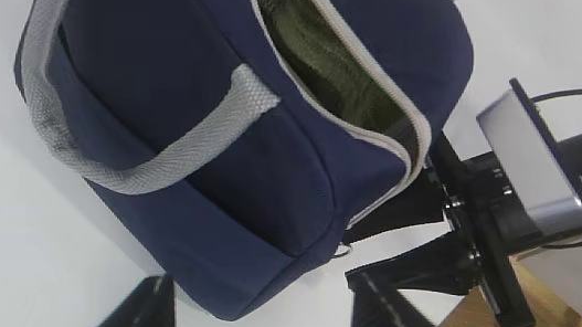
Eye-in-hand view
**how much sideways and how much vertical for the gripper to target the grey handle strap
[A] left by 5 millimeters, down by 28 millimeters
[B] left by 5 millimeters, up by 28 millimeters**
[B] left by 5 millimeters, up by 28 millimeters

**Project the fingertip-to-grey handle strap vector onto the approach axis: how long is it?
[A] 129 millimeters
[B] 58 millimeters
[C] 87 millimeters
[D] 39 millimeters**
[C] 87 millimeters

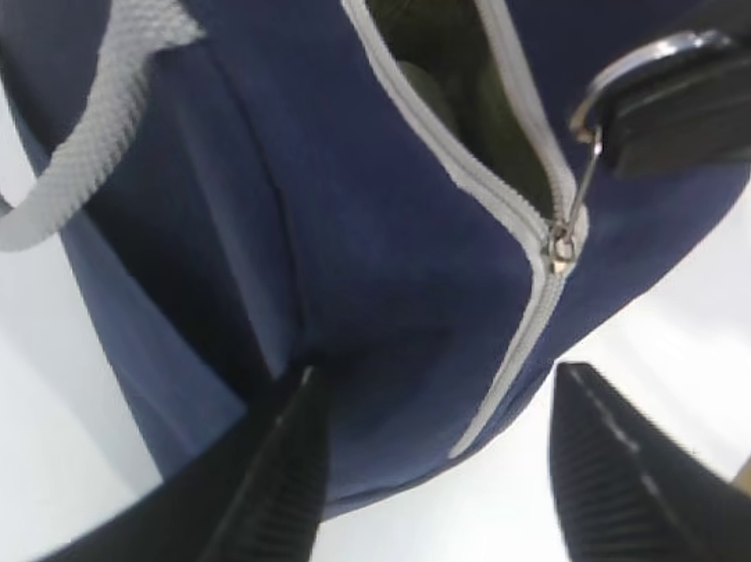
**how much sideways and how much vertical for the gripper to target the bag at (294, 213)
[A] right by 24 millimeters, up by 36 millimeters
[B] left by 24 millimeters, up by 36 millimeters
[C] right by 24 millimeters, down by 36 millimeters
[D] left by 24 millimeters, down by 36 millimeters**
[B] left by 24 millimeters, up by 36 millimeters

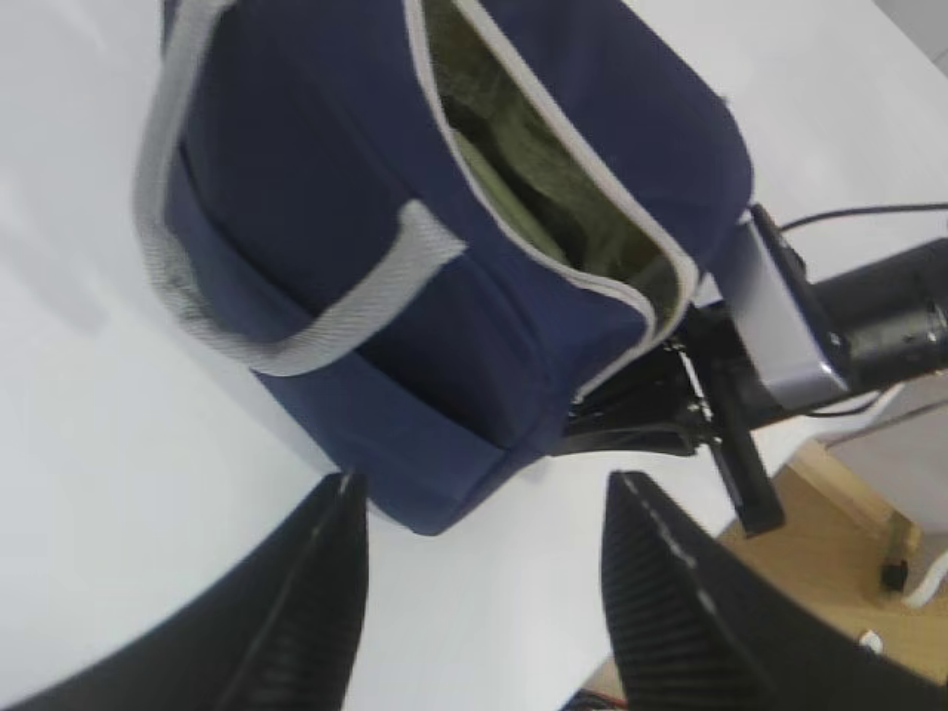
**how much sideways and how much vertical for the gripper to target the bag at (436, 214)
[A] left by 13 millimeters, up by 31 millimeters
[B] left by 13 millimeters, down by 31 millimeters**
[A] left by 13 millimeters, up by 31 millimeters

